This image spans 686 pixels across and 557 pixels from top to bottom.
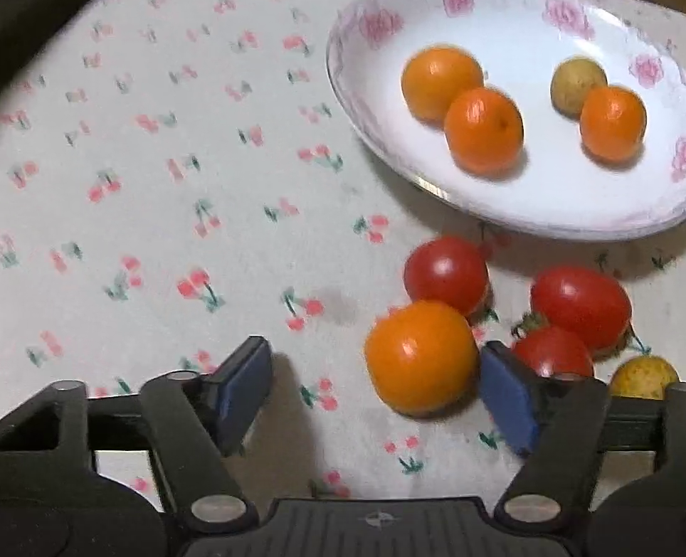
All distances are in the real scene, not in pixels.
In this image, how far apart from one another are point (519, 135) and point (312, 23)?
0.148m

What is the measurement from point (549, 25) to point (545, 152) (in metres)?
0.098

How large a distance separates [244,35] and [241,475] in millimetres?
228

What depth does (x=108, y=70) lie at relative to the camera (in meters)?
0.251

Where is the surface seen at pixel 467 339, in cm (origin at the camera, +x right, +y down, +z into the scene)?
(3.6, 1.8, 15.2)

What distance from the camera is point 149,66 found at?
25.4cm

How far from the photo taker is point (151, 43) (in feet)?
0.869

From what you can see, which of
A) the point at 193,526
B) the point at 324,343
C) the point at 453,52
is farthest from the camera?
the point at 453,52

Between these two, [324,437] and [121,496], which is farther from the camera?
[324,437]

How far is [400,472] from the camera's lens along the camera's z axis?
0.157m

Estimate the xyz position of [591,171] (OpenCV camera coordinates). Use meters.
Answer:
(0.111, -0.047, 0.216)

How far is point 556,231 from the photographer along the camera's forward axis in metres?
0.163

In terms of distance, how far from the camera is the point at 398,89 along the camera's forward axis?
0.763 ft

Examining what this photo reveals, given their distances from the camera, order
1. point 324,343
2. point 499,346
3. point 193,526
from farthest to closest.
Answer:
point 324,343, point 499,346, point 193,526

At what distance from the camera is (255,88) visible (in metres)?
0.245

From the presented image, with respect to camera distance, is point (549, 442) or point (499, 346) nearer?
point (549, 442)

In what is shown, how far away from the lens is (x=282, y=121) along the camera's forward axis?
233mm

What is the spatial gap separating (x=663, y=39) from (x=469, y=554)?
0.360 meters

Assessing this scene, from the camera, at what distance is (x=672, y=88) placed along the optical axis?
0.221 m

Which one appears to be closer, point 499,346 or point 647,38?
point 499,346

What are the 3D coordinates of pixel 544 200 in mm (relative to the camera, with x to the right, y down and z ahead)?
(83, -31, 206)

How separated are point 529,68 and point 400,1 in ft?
0.251

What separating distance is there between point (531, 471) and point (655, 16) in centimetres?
36.1
